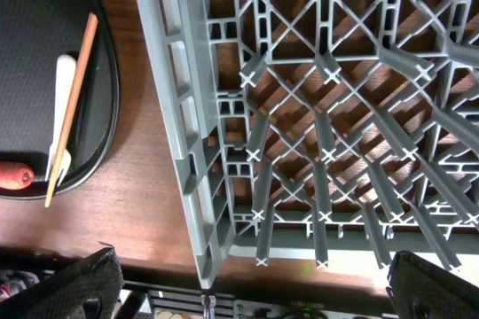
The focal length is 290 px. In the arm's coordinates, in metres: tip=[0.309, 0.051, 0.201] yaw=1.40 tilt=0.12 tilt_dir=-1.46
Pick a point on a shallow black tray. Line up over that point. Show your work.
Shallow black tray: at (28, 30)
Where the gripper would land: (281, 106)
Offset right in the picture ≈ -0.250 m
Offset up in the picture ≈ 0.060 m
Picture right, in the arm's axes = (cos(yaw), sin(yaw)) = (cos(1.40), sin(1.40)) = (0.170, 0.985)
Picture up, in the arm's axes = (-sin(yaw), cos(yaw)) = (-0.985, 0.170)
Move = offset right * picture right + offset up * picture up = -0.250 * (0.170, 0.985) + 0.060 * (-0.985, 0.170) = (-0.102, -0.236) m
Target = tip + move = (0.309, 0.051) + (-0.102, -0.236) = (0.207, -0.185) m
Distance to move = sqrt((-0.102)^2 + (-0.236)^2) = 0.257 m
Lined up before the move (within 0.02 m)? 0.257 >= 0.02, so no
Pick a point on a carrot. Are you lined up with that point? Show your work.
Carrot: at (8, 175)
Where the gripper would land: (281, 106)
Offset right in the picture ≈ -0.310 m
Offset up in the picture ≈ -0.092 m
Picture right, in the arm's axes = (cos(yaw), sin(yaw)) = (cos(1.40), sin(1.40)) = (0.170, 0.985)
Picture up, in the arm's axes = (-sin(yaw), cos(yaw)) = (-0.985, 0.170)
Move = offset right * picture right + offset up * picture up = -0.310 * (0.170, 0.985) + (-0.092) * (-0.985, 0.170) = (0.038, -0.321) m
Target = tip + move = (0.309, 0.051) + (0.038, -0.321) = (0.347, -0.270) m
Distance to move = sqrt(0.038^2 + (-0.321)^2) = 0.323 m
Lined up (within 0.02 m)? 0.323 >= 0.02, so no
